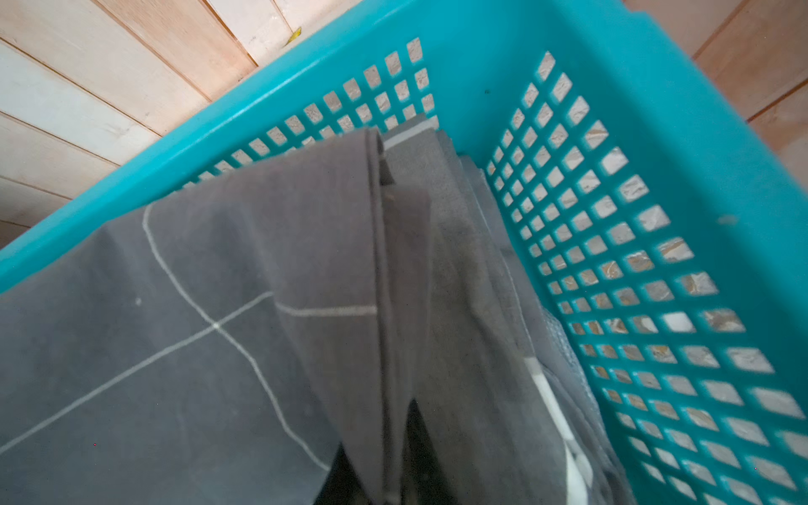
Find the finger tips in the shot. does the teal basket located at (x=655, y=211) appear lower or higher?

The teal basket located at (x=655, y=211) is higher in the shot.

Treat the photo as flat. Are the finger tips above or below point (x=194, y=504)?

The finger tips appear above point (x=194, y=504) in the photo.

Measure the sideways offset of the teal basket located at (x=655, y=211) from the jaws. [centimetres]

The lateral move that lines the hand up with the teal basket is 7.9 cm to the right.

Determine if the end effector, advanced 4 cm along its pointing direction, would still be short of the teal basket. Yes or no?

no

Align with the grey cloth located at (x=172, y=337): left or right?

Aligning the TCP with the grey cloth located at (x=172, y=337) requires a shift to the left.

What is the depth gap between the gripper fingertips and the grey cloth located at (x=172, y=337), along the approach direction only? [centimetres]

Along the gripper's pointing direction, the grey cloth located at (x=172, y=337) lies ahead of the fingertips by 1.4 cm.

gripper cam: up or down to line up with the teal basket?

In the wrist camera image, pointing straight at the teal basket requires the gripper to move up.

